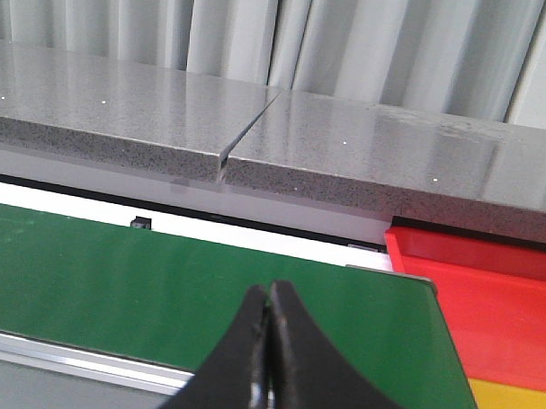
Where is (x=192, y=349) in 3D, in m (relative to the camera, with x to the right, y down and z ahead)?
(-0.049, 0.088, 0.272)

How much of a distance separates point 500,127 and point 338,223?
64.5 cm

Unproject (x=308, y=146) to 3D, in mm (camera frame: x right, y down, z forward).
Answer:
(51, -82, 630)

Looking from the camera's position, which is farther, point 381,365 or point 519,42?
point 519,42

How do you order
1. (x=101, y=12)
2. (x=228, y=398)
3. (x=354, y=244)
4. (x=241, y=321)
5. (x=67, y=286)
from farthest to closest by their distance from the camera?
1. (x=101, y=12)
2. (x=354, y=244)
3. (x=67, y=286)
4. (x=241, y=321)
5. (x=228, y=398)

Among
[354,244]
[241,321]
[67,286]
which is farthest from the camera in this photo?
[354,244]

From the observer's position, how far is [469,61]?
1.08m

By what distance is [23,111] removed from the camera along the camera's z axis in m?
0.60

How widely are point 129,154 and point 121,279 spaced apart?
0.27 meters

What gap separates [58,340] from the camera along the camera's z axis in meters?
0.26

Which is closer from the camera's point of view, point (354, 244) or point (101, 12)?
point (354, 244)

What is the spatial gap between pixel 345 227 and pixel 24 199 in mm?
415

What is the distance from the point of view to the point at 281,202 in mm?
563

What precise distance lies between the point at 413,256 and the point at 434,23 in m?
0.73

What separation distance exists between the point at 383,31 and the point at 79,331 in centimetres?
102.4

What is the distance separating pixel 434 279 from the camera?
523mm

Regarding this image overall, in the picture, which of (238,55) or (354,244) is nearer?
(354,244)

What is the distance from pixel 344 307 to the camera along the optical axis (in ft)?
1.10

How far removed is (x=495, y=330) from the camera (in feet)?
1.47

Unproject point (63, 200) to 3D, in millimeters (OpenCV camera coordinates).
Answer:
(-276, -6, 583)

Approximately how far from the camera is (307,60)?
3.635 ft

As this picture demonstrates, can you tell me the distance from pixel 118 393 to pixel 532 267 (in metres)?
0.49

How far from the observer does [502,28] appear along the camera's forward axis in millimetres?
1027
